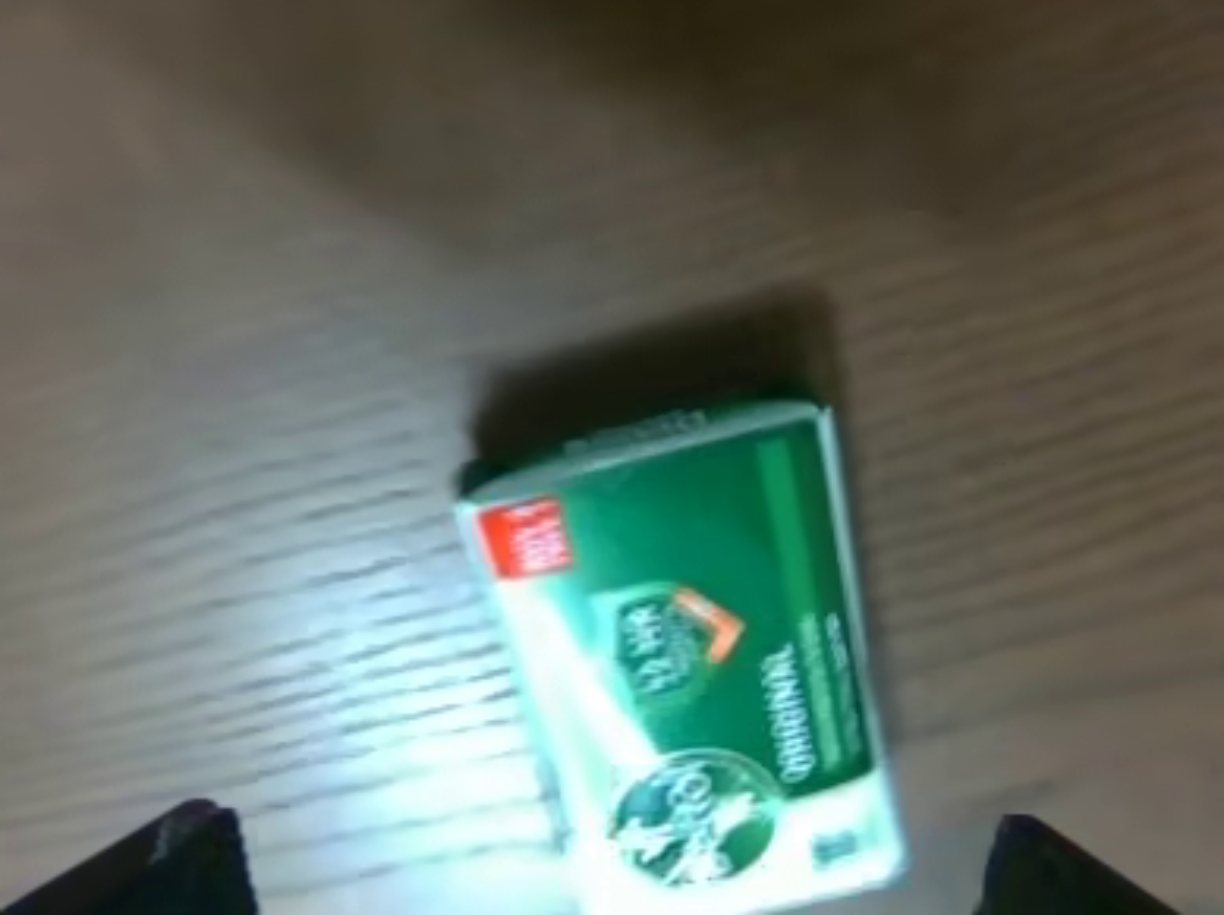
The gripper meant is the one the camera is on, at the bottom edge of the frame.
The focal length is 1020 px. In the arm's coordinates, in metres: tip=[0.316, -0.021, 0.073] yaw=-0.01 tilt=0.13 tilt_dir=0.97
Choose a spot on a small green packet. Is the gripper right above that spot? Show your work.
Small green packet: pixel (687, 683)
Where the gripper would land: (574, 625)
Offset right in the image ≈ 0.017 m
Offset up in the image ≈ -0.010 m
Image right, in the arm's axes = (cos(yaw), sin(yaw)) = (cos(-0.01), sin(-0.01)) = (1.000, -0.010)
Image up, in the arm's axes = (-sin(yaw), cos(yaw)) = (0.010, 1.000)
Move = offset right * image right + offset up * image up = 0.017 * (1.000, -0.010) + (-0.010) * (0.010, 1.000) = (0.017, -0.010) m
Target = tip + move = (0.316, -0.021) + (0.017, -0.010) = (0.333, -0.031) m
Distance to move = sqrt(0.017^2 + (-0.010)^2) = 0.01972 m
Lined up (within 0.02 m)? 0.01972 < 0.02, so yes
